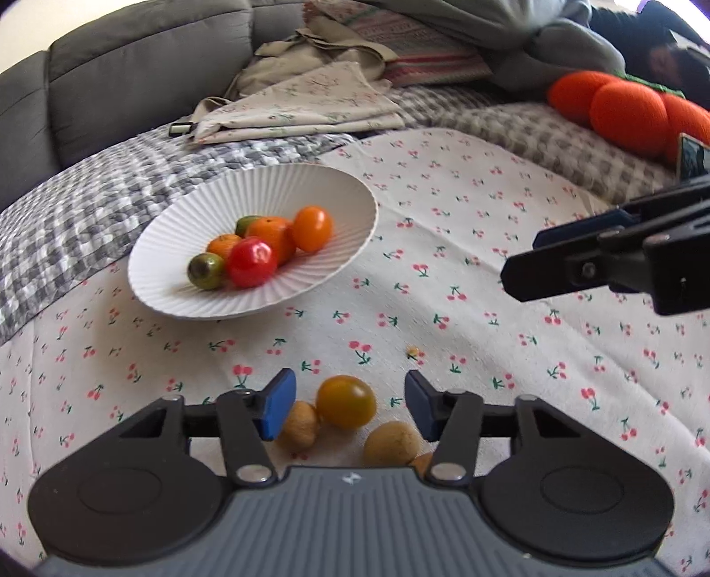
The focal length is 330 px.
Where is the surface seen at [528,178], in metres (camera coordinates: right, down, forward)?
(0.208, -0.140, 0.329)

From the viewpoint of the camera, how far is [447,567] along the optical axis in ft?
0.118

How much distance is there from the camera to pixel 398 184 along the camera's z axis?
35.5 centimetres

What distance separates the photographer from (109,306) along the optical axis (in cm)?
25.0

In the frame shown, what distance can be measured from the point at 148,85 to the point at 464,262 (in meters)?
0.803

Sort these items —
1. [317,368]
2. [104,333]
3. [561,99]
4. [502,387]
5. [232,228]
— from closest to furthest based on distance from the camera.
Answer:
[502,387]
[317,368]
[104,333]
[232,228]
[561,99]

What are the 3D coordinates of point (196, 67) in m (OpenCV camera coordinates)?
(-0.377, -0.563, 0.596)

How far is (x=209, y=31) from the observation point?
0.577 meters

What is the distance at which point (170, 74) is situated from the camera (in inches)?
22.47

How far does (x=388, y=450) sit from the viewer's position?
0.142 metres

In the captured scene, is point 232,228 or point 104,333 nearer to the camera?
point 104,333

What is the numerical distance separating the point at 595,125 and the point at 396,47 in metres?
0.417

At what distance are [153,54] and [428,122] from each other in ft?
2.246

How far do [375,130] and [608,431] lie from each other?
1.490 feet

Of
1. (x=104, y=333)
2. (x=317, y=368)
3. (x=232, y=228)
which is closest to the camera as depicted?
(x=317, y=368)

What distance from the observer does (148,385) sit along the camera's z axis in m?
0.192

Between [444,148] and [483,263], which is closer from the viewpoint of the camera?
[483,263]

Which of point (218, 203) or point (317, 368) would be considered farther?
point (218, 203)

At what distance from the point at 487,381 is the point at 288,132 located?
1.258ft

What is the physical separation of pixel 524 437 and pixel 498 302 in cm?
16.9

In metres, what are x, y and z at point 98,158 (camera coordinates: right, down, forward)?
(-0.539, -0.298, 0.506)

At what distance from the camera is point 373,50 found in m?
0.497

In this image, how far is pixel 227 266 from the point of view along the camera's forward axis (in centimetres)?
21.6
